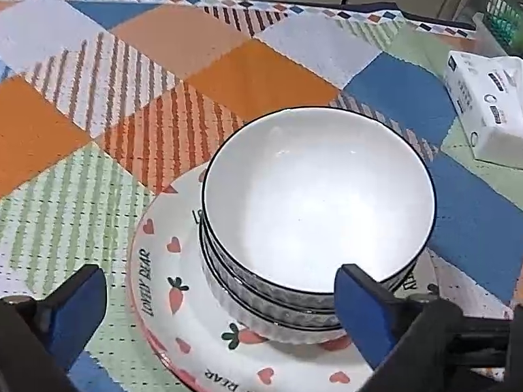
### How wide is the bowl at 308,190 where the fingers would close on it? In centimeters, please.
About 11.8 cm across.

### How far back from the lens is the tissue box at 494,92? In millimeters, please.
Somewhere near 470 mm.

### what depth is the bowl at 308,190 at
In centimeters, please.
Close to 28.4 cm.

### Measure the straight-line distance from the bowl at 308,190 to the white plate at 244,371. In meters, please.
About 0.112 m.

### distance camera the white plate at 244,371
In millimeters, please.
Around 274 mm.

